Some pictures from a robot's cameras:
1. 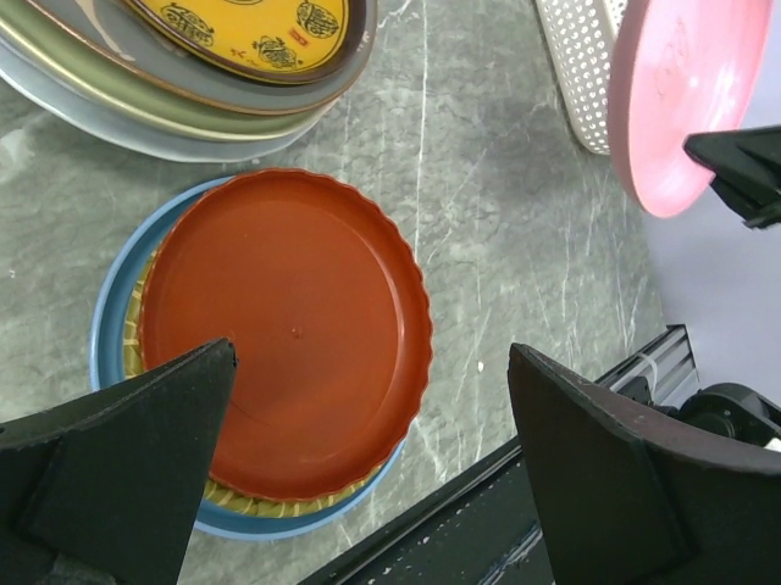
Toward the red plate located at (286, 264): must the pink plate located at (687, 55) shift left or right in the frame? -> left
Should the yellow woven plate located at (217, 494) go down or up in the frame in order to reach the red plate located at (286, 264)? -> up
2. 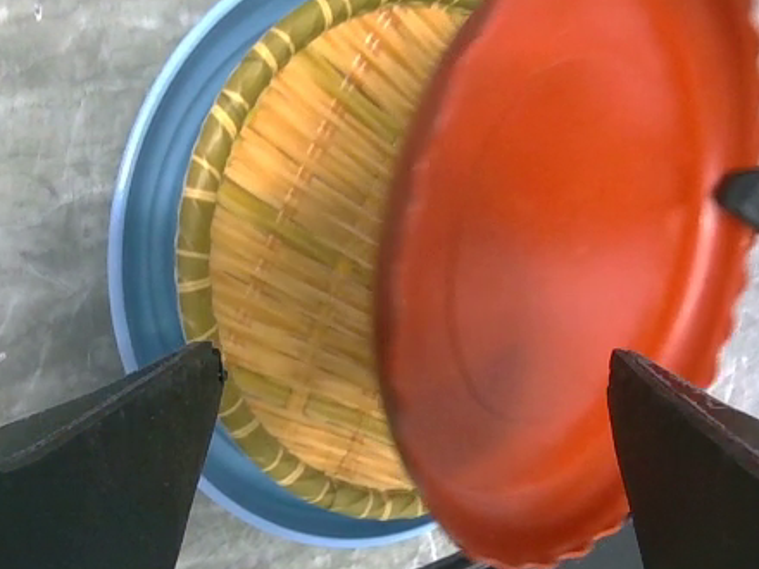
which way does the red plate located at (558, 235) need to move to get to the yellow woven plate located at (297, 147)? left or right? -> left
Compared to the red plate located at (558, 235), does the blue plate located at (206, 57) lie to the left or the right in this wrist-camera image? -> left
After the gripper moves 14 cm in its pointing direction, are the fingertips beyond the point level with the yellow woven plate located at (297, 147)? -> Yes
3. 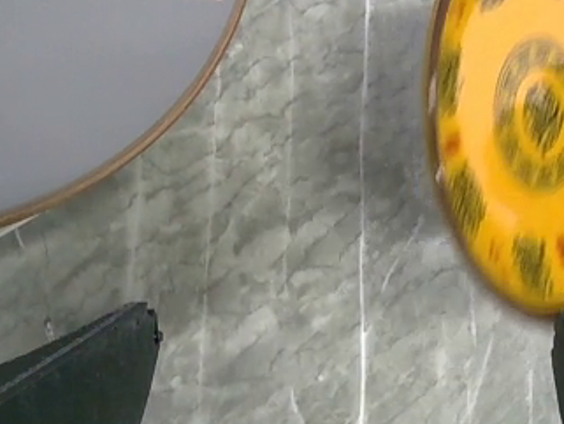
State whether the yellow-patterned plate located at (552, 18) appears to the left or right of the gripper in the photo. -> right
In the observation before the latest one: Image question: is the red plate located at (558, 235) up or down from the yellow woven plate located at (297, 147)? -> down
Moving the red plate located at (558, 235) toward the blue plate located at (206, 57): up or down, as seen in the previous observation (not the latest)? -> up
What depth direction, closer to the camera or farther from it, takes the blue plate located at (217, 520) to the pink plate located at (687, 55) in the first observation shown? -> farther
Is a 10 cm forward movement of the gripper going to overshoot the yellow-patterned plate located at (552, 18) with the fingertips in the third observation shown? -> No
